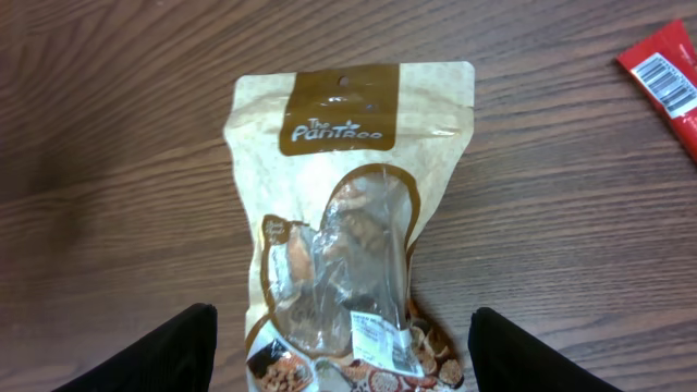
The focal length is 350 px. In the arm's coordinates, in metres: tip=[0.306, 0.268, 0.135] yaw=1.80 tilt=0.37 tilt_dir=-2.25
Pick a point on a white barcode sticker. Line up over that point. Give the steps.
White barcode sticker: pixel (661, 77)
Spot straight below the gripper: (391, 228)
Gap right in the picture ≈ 0.135 m
Gap up in the picture ≈ 0.084 m
Picture right, in the arm's axes = (cos(yaw), sin(yaw)) = (cos(1.80), sin(1.80)) = (-0.227, 0.974)
Picture up, in the arm's axes = (-sin(yaw), cos(yaw)) = (-0.974, -0.227)
Move = gap right × picture right + gap up × picture up = 0.135 × (-0.227, 0.974) + 0.084 × (-0.974, -0.227) = (-0.112, 0.112) m
Goal = tip + move = (0.306, 0.268) + (-0.112, 0.112) = (0.194, 0.380) m
Distance to move = √((-0.112)² + 0.112²) = 0.158 m
Already lined up (within 0.02 m)? 0.158 ≥ 0.02, so no
